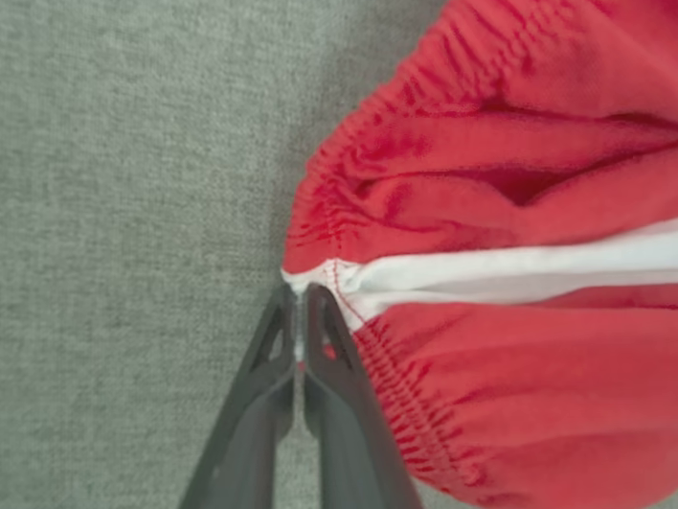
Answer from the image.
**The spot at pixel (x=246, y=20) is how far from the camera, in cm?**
9 centimeters.

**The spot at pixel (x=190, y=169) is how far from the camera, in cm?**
9 centimeters.

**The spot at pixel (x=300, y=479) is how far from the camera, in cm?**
10 centimeters.

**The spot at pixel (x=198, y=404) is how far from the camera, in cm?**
9 centimeters.

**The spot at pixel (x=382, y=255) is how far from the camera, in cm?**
10 centimeters.

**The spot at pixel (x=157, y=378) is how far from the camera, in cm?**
9 centimeters.

